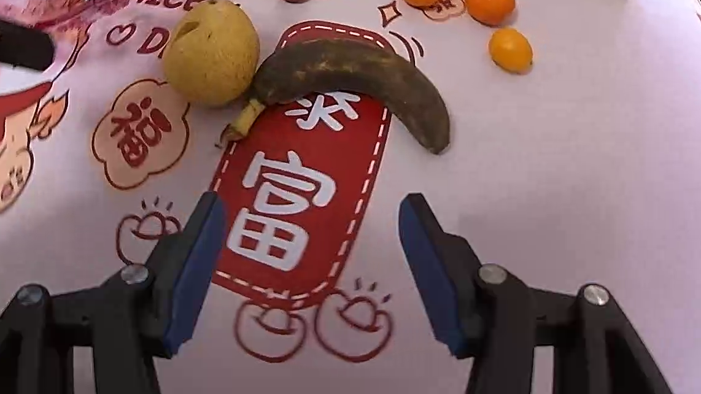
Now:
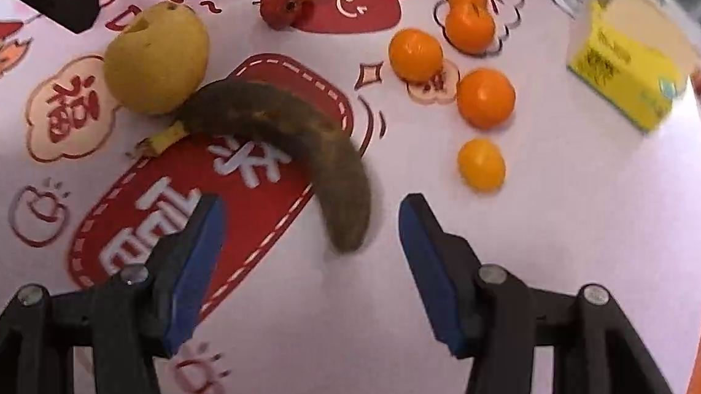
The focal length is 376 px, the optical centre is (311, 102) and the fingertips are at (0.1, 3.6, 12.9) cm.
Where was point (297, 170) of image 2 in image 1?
[369, 103]
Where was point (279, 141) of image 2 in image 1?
[345, 85]
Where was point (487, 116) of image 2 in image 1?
[496, 13]
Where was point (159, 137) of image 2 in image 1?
[240, 120]
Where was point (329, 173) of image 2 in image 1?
[401, 90]
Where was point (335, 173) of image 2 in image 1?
[407, 88]
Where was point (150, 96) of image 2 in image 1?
[220, 85]
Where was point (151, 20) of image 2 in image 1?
[199, 18]
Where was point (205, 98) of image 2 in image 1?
[270, 70]
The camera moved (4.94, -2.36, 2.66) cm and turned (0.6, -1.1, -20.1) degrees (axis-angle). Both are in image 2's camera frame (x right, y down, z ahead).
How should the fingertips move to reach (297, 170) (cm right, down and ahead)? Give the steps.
Same point in image 1: (369, 103)
Lens distortion: small
Corrected for the turn = (369, 103) rotated by (-0.6, 1.1, 20.1) degrees = (372, 128)
Shift in x = 372 − 297 = 75 px
Pixels from centre = 372 − 311 = 61 px
Depth = (focal length × move right − pixels from centre × move ahead) ÷ shift = (376 × 4.94 − 61 × 2.66) ÷ 75 = (1857.44 − 162.26) ÷ 75 = 1695.18 ÷ 75 = 22.6 cm
Right of the camera = (x − centre x) × depth ÷ focal length = (297 − 311) × 22.6 ÷ 376 = -0.8 cm
Down from the camera = (y − centre y) × depth ÷ focal length = (170 − 102) × 22.6 ÷ 376 = 4.1 cm
From the fingertips = (right, down, depth) − fingertips = (-0.8, 4.1, 22.6) − (0.1, 3.6, 12.9) = (-0.9, 0.5, 9.7) cm
Would closing now pinch that exact spot? no
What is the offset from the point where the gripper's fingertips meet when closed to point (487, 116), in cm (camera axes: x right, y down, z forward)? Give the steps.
Same point in image 1: (496, 13)
Lens distortion: too large to triangulate
Depth ≈ 24.4 cm
Right of the camera ≈ 12.4 cm
Down from the camera ≈ 0.9 cm
From the fingertips = (right, down, depth) − fingertips = (12.4, 0.9, 24.4) − (0.1, 3.6, 12.9) = (12.3, -2.7, 11.5) cm
Would closing now pinch that exact spot? no
